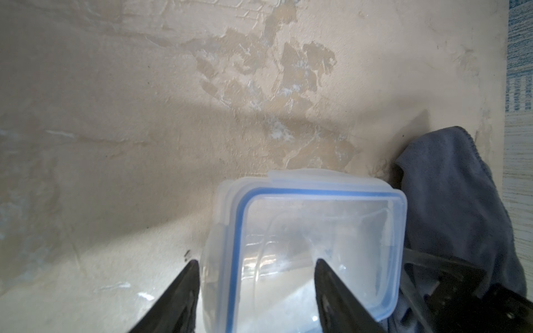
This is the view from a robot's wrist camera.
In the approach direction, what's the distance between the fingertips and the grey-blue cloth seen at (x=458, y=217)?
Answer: About 7.7cm.
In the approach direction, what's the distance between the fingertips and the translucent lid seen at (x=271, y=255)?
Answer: About 2.9cm.
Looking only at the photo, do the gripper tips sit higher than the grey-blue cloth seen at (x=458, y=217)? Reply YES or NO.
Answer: NO.
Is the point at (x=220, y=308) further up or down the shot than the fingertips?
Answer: Down.
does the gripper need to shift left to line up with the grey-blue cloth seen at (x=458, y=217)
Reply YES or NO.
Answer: NO.
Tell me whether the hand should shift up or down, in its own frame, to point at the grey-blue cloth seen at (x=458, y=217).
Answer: Down.
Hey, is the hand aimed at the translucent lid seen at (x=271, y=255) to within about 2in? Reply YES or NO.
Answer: YES.
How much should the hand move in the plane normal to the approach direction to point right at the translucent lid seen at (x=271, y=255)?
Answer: 1.0cm to the right; 3.0cm down.
